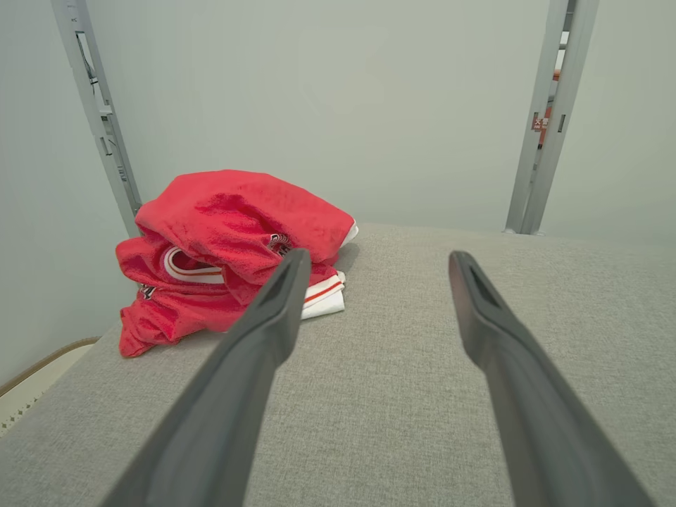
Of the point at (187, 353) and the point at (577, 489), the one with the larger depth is the point at (187, 353).
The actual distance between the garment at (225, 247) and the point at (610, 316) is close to 35.8 centimetres.
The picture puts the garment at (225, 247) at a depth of 27.5 centimetres.
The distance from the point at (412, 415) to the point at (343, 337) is 9.1 centimetres.
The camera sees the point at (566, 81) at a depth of 59.9 centimetres.
